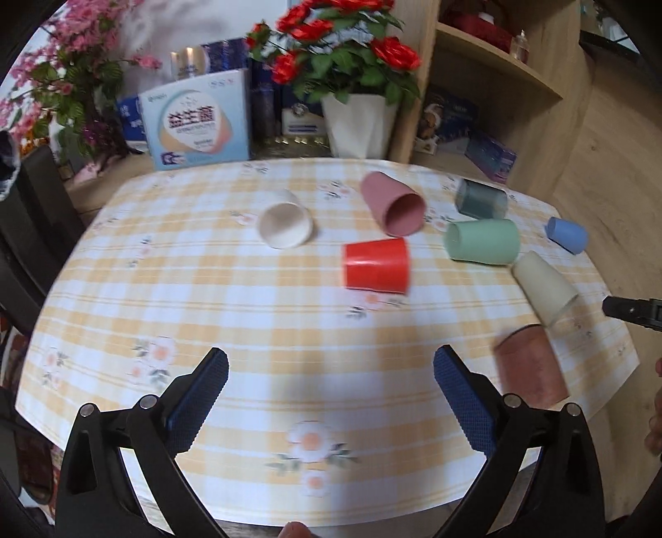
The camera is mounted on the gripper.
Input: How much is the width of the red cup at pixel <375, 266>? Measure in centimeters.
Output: 6.6 centimeters.
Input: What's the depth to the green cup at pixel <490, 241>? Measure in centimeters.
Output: 30.2 centimeters.
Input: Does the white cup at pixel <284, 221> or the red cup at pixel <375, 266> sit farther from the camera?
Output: The white cup.
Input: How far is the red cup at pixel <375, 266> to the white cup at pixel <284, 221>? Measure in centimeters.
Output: 13.3 centimeters.
